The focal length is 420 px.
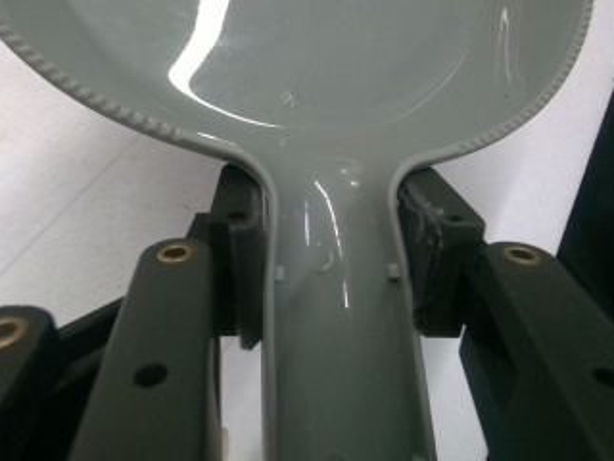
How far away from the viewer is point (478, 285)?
3.12 inches

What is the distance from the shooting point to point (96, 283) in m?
0.166

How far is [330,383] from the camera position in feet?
0.271

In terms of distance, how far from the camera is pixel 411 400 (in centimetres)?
8.1

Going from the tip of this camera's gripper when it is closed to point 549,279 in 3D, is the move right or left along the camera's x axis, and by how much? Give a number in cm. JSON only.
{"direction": "right", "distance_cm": 4.0}

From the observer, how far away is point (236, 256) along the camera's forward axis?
0.264ft

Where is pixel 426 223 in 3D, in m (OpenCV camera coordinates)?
(0.024, -0.001, 0.084)

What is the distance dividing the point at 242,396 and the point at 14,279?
102mm

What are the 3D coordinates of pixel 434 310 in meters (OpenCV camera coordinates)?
(0.026, 0.016, 0.086)

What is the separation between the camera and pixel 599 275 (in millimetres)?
298

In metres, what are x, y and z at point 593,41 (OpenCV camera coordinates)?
(0.182, -0.120, 0.267)

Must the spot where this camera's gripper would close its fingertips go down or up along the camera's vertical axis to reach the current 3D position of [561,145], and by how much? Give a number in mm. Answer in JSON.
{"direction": "up", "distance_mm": 42}

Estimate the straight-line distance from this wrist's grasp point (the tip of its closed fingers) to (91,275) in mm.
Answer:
110

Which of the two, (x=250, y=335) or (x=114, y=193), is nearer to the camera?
(x=250, y=335)

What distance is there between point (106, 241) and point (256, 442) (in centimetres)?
10.1

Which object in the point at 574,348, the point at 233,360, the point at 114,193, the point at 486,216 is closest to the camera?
the point at 574,348

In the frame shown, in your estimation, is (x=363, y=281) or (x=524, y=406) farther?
(x=363, y=281)

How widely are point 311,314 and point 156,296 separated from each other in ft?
0.111

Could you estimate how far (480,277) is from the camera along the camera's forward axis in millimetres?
79

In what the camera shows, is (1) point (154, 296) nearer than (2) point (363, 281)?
Yes

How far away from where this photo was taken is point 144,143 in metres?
0.195

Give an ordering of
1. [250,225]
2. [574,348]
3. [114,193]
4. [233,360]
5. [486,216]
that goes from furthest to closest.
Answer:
[486,216] → [114,193] → [233,360] → [250,225] → [574,348]

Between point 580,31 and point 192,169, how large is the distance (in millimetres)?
153

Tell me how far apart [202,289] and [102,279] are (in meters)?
0.119

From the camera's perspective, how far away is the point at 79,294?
16.3cm

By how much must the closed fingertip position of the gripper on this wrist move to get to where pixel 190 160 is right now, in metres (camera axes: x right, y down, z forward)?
(-0.057, -0.028, 0.086)
